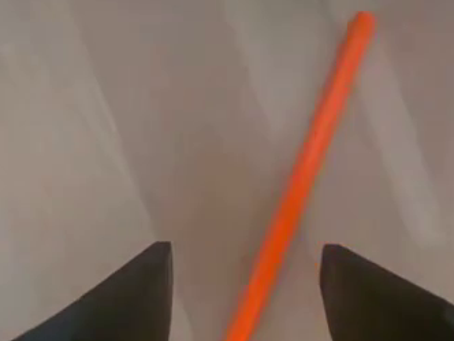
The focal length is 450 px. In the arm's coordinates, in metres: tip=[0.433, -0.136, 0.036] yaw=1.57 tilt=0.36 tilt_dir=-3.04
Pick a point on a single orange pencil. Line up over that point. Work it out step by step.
Single orange pencil: pixel (285, 223)
Going straight down, the gripper lands at: (241, 257)
Error right in the picture ≈ 0.014 m
Error up in the picture ≈ 0.011 m
Picture right, in the arm's axes = (cos(yaw), sin(yaw)) = (cos(1.57), sin(1.57)) = (0.001, 1.000)
Picture up, in the arm's axes = (-sin(yaw), cos(yaw)) = (-1.000, 0.001)
Move = error right × picture right + error up × picture up = 0.014 × (0.001, 1.000) + 0.011 × (-1.000, 0.001) = (-0.011, 0.014) m
Target = tip + move = (0.433, -0.136) + (-0.011, 0.014) = (0.422, -0.122) m
Distance to move = √((-0.011)² + 0.014²) = 0.018 m
Lined up before moving (within 0.02 m)? 0.018 < 0.02, so yes
